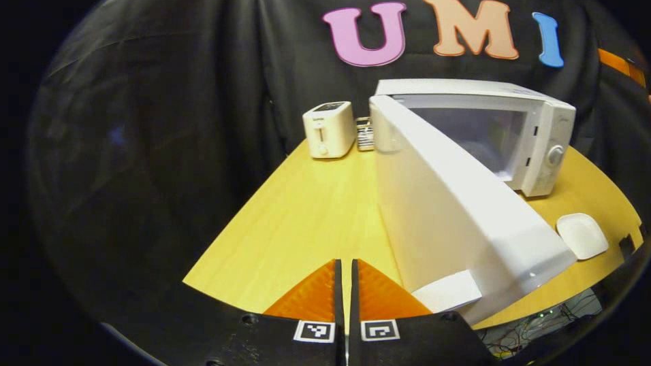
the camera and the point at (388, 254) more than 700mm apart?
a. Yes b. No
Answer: b. No
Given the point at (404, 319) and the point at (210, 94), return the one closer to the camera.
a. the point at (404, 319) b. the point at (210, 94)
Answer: a. the point at (404, 319)
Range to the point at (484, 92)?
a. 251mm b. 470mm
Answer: a. 251mm
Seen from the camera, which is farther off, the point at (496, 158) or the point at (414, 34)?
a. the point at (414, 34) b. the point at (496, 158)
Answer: a. the point at (414, 34)
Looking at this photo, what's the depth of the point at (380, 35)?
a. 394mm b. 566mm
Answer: b. 566mm
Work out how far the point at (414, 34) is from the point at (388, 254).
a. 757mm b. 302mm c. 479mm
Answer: a. 757mm
